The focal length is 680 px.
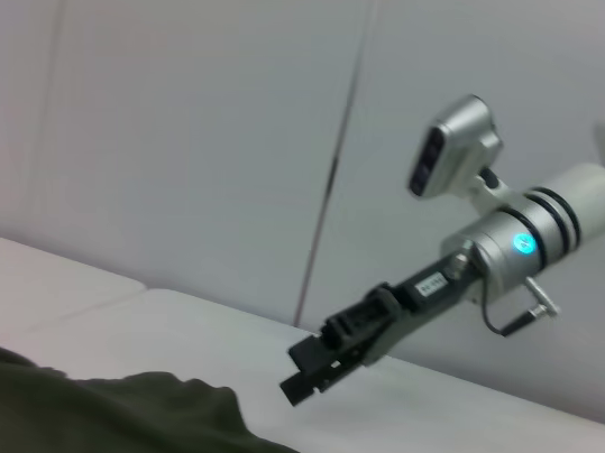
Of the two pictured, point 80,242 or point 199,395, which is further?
point 80,242

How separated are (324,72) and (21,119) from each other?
15.82 inches

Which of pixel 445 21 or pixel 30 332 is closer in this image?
pixel 30 332

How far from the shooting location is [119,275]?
869 millimetres

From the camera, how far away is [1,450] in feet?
1.350

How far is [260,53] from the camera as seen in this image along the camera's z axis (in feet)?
2.625

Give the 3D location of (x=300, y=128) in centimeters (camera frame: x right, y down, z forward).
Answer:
(-0.3, -11.5, 79.7)

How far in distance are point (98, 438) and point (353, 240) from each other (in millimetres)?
415

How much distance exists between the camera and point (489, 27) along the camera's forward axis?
28.59 inches

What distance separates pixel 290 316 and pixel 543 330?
286mm

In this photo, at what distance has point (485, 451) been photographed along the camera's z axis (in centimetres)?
57.2

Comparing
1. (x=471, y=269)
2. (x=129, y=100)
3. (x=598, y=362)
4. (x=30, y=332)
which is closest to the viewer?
(x=471, y=269)

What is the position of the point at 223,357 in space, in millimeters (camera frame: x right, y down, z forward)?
(-75, 126, 653)

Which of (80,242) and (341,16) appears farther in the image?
(80,242)

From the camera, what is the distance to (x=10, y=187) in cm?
90.1

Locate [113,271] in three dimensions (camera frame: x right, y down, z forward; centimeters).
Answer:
(-24.0, 5.8, 87.1)

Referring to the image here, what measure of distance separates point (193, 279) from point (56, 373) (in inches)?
13.37

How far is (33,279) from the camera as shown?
0.755 meters

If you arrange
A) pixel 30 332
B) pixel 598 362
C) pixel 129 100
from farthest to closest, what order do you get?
pixel 129 100 > pixel 598 362 > pixel 30 332

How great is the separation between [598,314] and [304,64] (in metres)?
0.423

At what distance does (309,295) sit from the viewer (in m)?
0.813

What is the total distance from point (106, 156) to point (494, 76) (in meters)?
0.475

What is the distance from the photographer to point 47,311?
671mm
